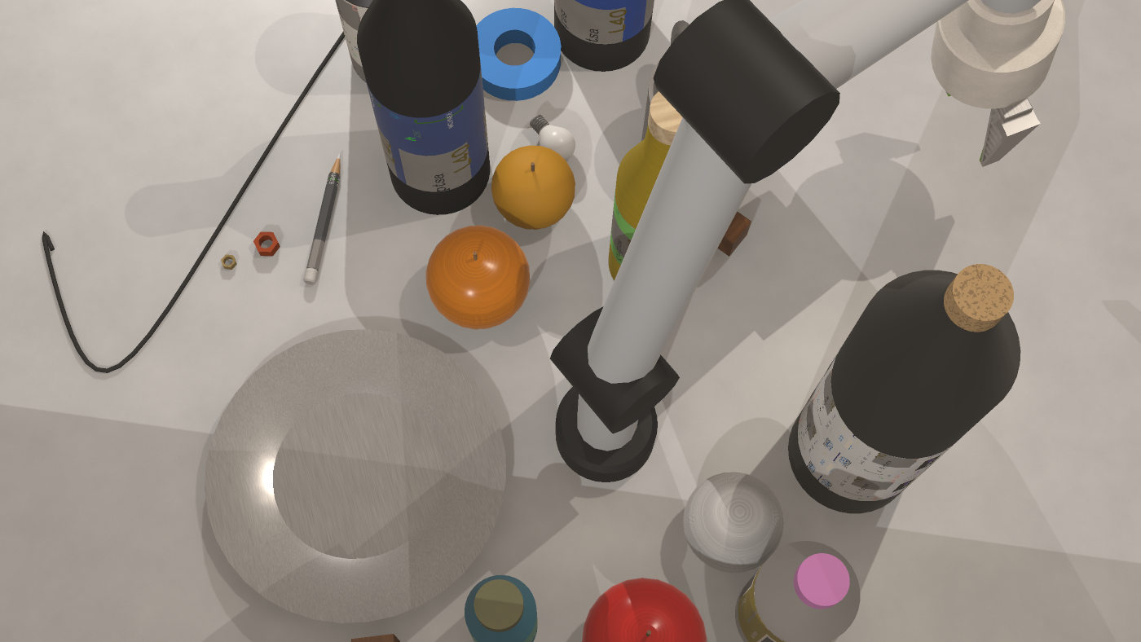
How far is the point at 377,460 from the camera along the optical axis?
3.076 ft

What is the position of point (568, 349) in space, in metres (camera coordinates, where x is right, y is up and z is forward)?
(-0.001, -0.017, 0.791)

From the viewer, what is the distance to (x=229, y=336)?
97.2 cm

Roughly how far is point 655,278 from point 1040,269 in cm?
44.9

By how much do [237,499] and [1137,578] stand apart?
619 mm

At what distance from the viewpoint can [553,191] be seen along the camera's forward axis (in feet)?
3.15

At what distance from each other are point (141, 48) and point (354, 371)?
0.33 m

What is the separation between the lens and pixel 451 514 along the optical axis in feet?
3.02

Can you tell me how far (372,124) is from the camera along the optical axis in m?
1.03

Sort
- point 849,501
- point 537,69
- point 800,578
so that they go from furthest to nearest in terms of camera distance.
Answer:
point 537,69
point 849,501
point 800,578

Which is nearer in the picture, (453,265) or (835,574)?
(835,574)

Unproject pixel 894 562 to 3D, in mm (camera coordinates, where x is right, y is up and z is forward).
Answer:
(223, -166, 922)

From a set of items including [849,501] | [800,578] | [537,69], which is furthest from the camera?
[537,69]

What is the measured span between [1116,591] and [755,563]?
0.26 m

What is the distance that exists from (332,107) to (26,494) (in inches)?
14.20

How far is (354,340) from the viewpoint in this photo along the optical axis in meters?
0.96

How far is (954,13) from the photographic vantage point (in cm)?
80.5

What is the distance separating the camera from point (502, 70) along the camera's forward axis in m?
1.03

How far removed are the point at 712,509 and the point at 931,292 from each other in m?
0.24

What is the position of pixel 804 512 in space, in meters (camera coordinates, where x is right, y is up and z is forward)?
(0.163, -0.133, 0.933)

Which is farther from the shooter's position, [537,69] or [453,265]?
[537,69]

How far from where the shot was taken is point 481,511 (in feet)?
3.01

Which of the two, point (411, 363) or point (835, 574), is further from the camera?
point (411, 363)
